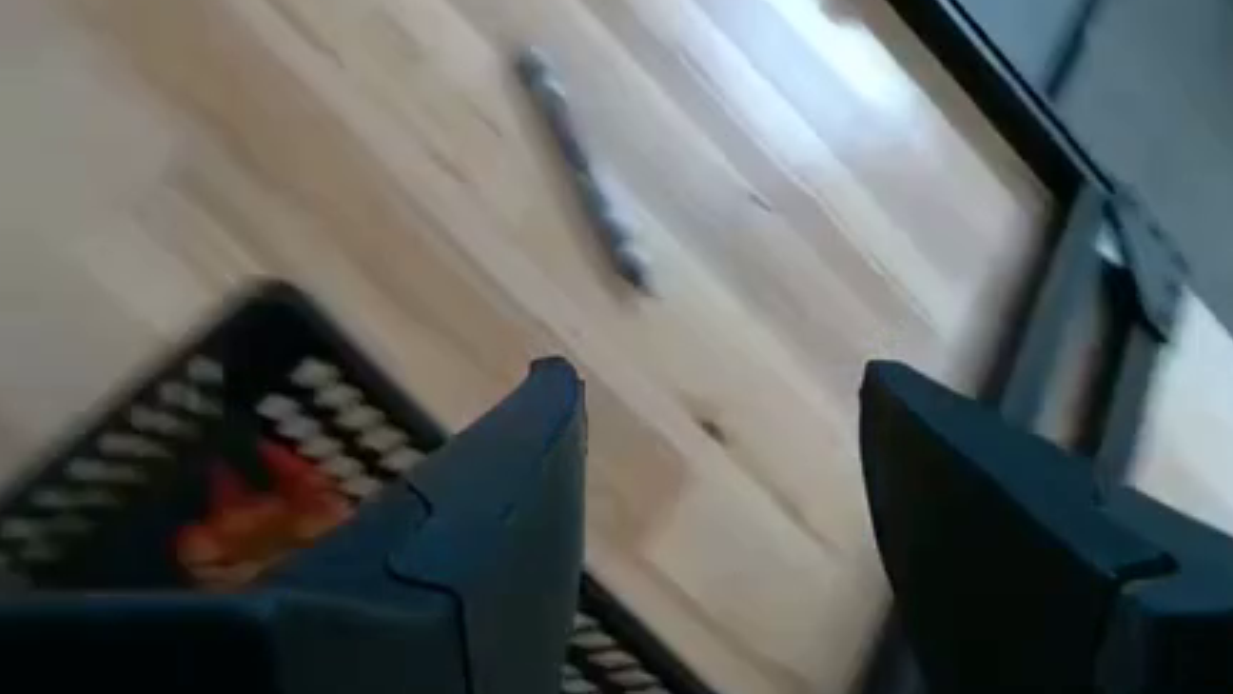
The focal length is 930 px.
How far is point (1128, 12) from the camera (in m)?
2.498
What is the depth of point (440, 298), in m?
0.268
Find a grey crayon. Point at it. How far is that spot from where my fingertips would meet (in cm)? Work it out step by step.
Where the fingertips would meet: at (742, 399), depth ~ 10.9 cm
Grey crayon: at (535, 69), depth ~ 31.1 cm
Ahead = object depth - fingertip depth = 31.1 - 10.9 = 20.2 cm
Right of the fingertips ~ -5.0 cm
Down from the fingertips ~ -7.6 cm
Straight-line distance = sqrt(ahead**2 + right**2 + down**2) = sqrt(20.2**2 + (-5.0)**2 + (-7.6)**2) = 22.2 cm
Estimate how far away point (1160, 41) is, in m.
2.552
